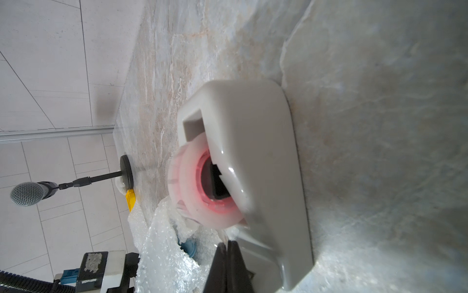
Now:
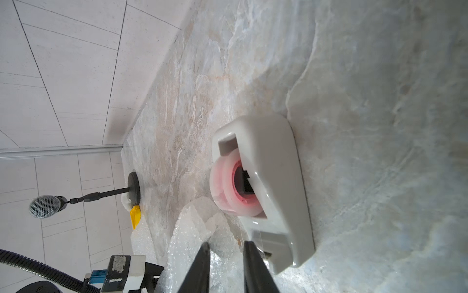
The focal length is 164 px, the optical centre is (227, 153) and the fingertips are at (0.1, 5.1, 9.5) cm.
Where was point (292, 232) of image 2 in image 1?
[283, 248]
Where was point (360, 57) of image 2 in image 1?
out of view
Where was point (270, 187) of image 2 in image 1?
[250, 189]
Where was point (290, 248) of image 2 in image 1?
[279, 268]
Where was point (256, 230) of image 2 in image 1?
[238, 237]
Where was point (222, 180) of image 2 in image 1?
[180, 180]
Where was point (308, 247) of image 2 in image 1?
[303, 263]
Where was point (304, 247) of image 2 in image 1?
[298, 265]
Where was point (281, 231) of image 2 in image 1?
[269, 246]
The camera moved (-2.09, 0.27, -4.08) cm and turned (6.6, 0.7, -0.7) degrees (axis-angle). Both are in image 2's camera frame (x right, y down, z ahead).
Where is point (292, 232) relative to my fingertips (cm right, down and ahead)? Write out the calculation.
Match in image 1: (283, 248)
Lens distortion: small
With the camera's turn undone = (283, 248) rotated by (-6.6, -0.7, 0.7) degrees = (284, 275)
Parallax in y = 275 - 232 = 43 px
Pixels from centre = 275 - 153 = 122 px
Depth = (focal length * move down - pixels from centre * move ahead) / parallax = (164 * 0.27 - 122 * (-4.08)) / 43 = (44.28 - (-497.76)) / 43 = 542.04 / 43 = 12.6 cm
Right of the camera: about 5.0 cm
Down from the camera: about 5.6 cm
From the fingertips = (right, down, depth) - fingertips = (5.0, 5.6, 12.6) - (0.1, 5.1, 9.5) = (4.9, 0.5, 3.1) cm
Between the fingers? no
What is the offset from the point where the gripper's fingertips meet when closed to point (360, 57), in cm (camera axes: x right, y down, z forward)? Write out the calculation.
Match in image 1: out of view, so can't triangulate
Depth: about 10.6 cm
Right of the camera: about 8.6 cm
Down from the camera: about -5.8 cm
From the fingertips = (right, down, depth) - fingertips = (8.6, -5.8, 10.6) - (0.1, 5.1, 9.5) = (8.5, -10.9, 1.1) cm
Between the fingers? no
